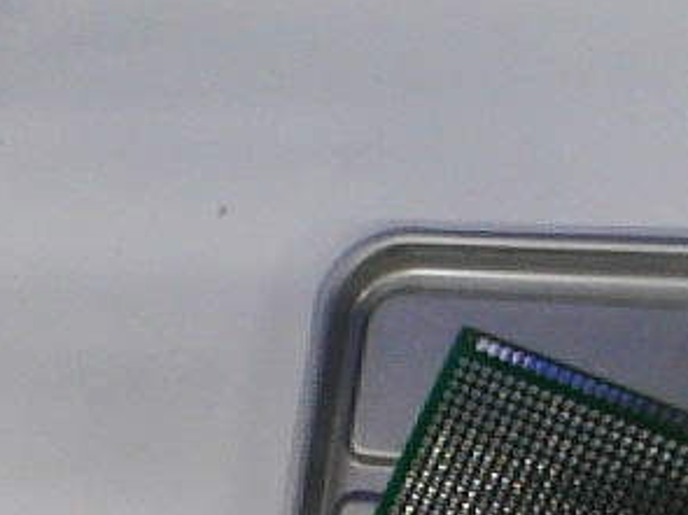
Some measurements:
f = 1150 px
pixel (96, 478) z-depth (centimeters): 25.1
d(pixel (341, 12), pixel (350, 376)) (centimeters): 9.1
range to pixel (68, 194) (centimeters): 28.0
